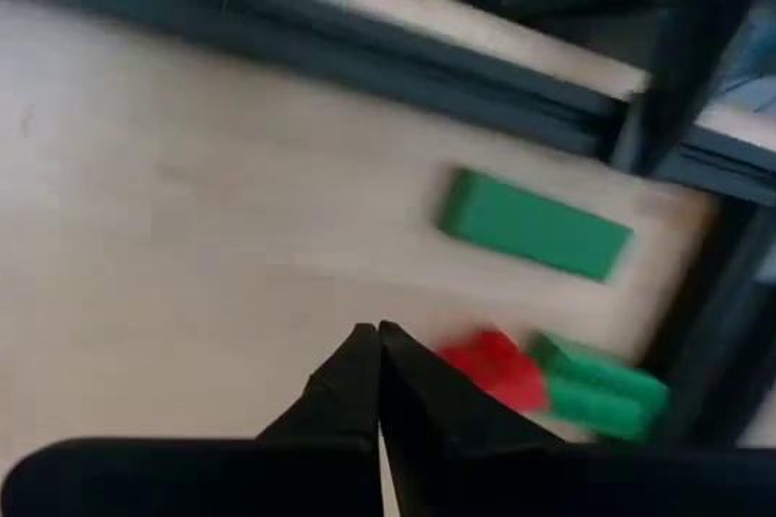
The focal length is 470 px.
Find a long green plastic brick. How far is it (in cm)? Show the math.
Location: (496, 216)
Edges: (524, 256), (545, 198)
Size in pixels = sqrt((545 - 524)**2 + (256 - 198)**2) = 62 px
Real size ~ 2.2 cm
Depth = focal length * real size / size in pixels = 470 * 2.2 / 62 = 16.7 cm
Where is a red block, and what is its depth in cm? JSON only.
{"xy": [486, 356], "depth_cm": 17.9}
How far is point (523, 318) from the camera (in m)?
0.195
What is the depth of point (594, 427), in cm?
20.2
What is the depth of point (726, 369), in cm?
21.5
